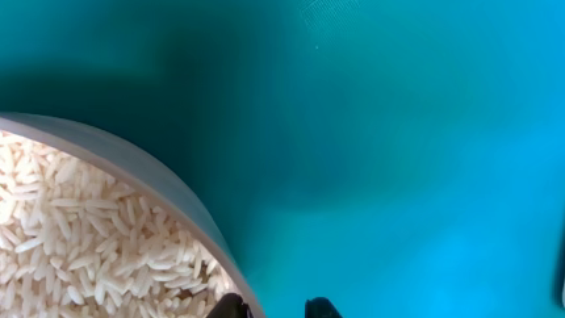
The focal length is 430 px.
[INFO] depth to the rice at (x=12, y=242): 99 mm
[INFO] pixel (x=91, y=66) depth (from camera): 107 mm
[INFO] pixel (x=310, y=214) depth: 124 mm
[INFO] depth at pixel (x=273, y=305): 132 mm
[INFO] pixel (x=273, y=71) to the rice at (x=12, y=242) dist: 76 mm
